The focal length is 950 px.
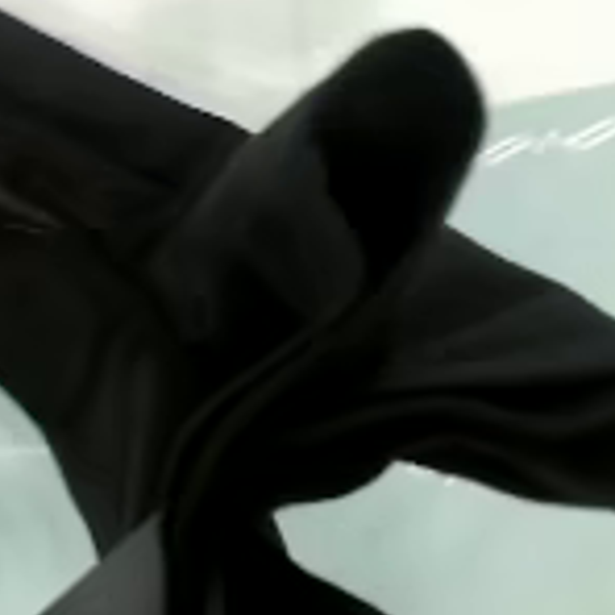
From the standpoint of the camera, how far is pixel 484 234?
39.9cm

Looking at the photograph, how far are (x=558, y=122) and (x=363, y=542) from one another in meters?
0.187

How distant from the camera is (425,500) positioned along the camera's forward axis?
1.310ft

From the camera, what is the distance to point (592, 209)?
384 mm

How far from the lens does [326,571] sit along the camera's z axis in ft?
1.348

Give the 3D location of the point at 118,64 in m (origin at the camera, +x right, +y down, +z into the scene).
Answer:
(-0.094, -0.121, 0.471)

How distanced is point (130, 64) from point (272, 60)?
0.250 ft

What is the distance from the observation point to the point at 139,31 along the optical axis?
1.532ft

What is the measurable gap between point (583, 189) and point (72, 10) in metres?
0.266

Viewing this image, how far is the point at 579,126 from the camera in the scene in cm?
38.9

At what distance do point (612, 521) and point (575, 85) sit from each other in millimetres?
168

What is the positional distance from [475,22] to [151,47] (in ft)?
0.507

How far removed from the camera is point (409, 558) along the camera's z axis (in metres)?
0.399

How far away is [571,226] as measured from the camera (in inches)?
15.21

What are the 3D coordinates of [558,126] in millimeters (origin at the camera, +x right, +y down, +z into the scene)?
(97, -70, 392)

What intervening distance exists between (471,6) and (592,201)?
0.096 m

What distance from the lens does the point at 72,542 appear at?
1.487ft

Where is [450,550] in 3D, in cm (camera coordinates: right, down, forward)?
(5.8, 9.9, 39.3)
